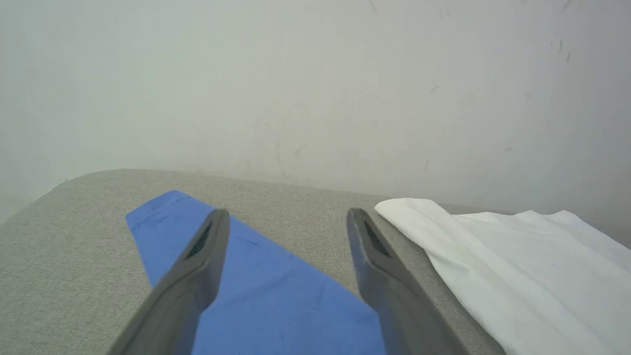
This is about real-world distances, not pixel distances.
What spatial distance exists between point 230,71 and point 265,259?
325mm

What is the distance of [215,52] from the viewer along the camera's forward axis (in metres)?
0.44

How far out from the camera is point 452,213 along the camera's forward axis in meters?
0.36

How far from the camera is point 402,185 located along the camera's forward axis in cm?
56.5

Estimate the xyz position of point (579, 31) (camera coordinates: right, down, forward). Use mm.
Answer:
(369, -205, 415)

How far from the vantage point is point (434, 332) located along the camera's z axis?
0.196 ft

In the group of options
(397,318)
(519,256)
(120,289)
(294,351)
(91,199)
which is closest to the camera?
(397,318)

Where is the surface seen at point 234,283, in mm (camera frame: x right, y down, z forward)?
(-66, 86, 238)

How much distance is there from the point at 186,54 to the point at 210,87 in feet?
0.20

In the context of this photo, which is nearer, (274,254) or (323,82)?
(274,254)

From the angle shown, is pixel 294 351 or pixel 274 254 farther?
pixel 274 254

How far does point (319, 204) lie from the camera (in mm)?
357

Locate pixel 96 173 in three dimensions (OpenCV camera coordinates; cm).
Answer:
(-31.7, -0.5, 40.7)

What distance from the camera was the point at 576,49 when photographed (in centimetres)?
42.8

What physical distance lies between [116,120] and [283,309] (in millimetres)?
485

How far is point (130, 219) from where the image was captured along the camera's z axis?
29.5 centimetres

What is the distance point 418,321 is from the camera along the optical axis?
2.47 inches

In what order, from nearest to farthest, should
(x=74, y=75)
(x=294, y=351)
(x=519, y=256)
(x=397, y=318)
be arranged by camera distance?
(x=397, y=318) → (x=294, y=351) → (x=519, y=256) → (x=74, y=75)

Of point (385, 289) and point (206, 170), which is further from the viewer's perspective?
point (206, 170)

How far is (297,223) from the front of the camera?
31.7 cm

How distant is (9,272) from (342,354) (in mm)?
292

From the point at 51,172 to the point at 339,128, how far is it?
0.59 m

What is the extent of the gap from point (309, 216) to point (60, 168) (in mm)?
560
